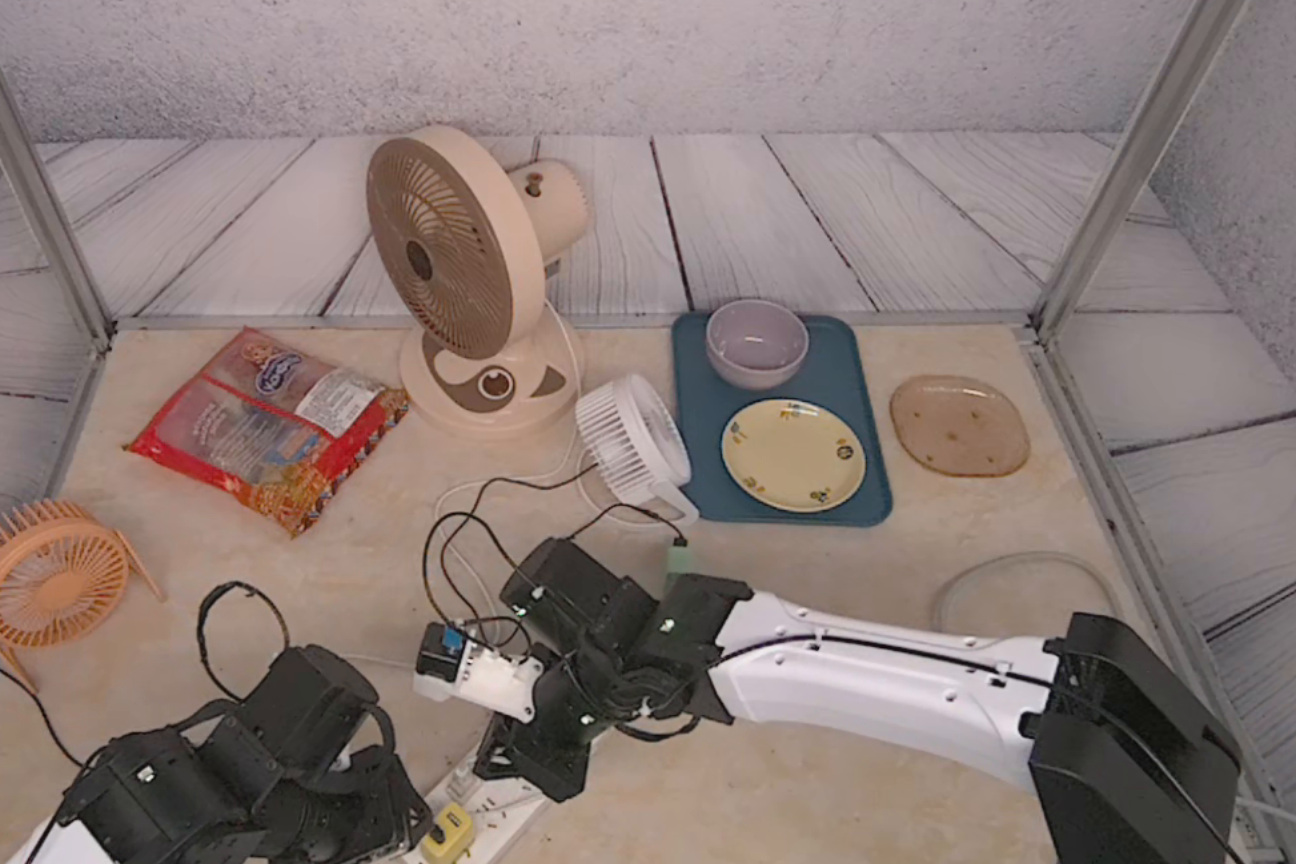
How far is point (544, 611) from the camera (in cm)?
65.8
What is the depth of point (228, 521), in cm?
104.7
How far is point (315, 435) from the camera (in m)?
1.07
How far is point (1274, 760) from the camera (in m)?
0.91
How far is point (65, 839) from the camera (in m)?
0.50
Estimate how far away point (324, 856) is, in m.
0.64
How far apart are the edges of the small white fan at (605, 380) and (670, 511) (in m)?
0.15
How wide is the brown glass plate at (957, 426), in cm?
14.6
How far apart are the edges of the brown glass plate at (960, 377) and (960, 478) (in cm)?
12.2
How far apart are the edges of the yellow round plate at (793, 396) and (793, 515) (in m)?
0.15
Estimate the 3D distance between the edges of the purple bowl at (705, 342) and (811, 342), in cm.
11.9
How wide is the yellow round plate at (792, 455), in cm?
16.2
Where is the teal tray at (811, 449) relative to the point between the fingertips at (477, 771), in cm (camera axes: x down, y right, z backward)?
-23.4, 35.1, -31.2
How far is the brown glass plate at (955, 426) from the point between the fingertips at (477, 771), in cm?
67.8
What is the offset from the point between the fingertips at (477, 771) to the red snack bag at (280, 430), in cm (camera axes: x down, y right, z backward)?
-25.5, -22.2, -29.0
